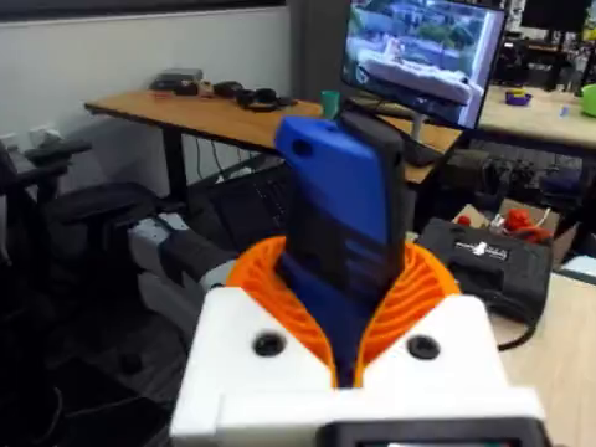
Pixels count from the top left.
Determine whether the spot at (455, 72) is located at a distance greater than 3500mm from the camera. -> Nope
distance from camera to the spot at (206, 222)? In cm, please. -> 299.1cm
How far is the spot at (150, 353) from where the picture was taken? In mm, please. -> 2078mm
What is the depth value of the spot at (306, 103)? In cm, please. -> 231.3cm
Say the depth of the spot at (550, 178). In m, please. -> 2.759m
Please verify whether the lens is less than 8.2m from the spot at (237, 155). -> Yep
